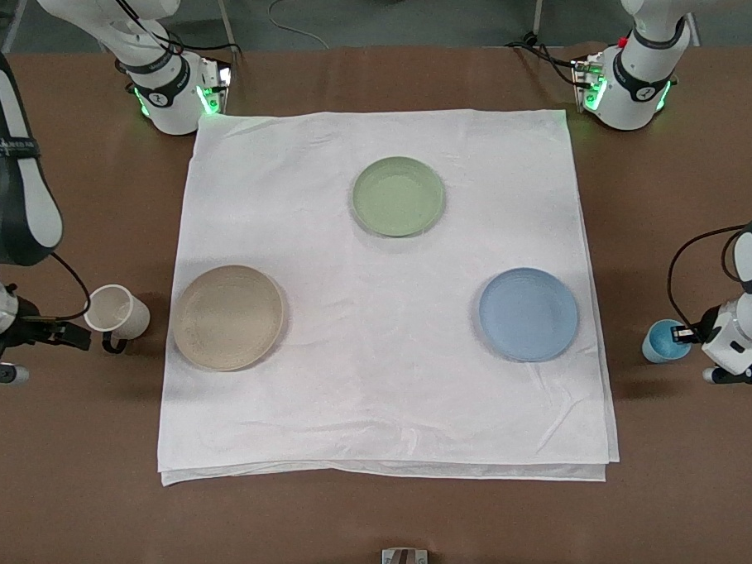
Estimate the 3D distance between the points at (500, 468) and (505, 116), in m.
0.799
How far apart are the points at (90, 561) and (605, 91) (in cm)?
141.2
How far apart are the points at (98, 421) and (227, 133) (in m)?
0.690
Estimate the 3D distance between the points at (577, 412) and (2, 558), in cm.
108.1
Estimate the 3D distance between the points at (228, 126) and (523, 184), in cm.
69.8
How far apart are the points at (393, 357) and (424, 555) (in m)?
0.363
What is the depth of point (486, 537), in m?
0.974
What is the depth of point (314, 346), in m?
1.094
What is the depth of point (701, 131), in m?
1.276
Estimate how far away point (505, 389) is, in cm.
106.3
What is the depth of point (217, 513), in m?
0.998
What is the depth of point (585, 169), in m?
1.242
